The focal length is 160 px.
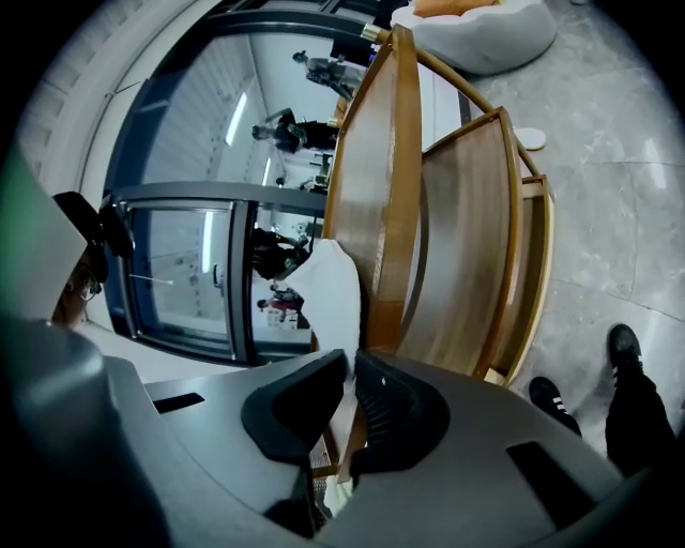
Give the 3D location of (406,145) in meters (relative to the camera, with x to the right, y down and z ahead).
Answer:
(0.045, -0.100, 0.104)

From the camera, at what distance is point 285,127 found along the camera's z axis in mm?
1687

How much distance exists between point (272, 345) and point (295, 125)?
254.1 centimetres

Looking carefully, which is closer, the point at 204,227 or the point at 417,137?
the point at 417,137

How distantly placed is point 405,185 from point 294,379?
0.448ft

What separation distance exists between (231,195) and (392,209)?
0.773m

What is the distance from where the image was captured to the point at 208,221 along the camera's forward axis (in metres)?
0.641

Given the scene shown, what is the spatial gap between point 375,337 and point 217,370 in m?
1.017

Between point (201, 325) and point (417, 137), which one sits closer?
point (417, 137)

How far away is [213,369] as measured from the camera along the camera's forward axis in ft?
2.112

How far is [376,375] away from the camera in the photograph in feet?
0.260

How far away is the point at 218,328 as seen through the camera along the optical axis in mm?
756

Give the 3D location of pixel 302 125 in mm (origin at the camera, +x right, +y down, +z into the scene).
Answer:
(-626, -1990, 1698)

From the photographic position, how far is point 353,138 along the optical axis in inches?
8.56

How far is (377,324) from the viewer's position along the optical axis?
0.111 metres

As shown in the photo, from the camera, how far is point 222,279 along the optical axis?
2.245ft

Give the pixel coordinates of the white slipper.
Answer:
(334, 290)

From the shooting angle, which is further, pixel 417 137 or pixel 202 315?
pixel 202 315
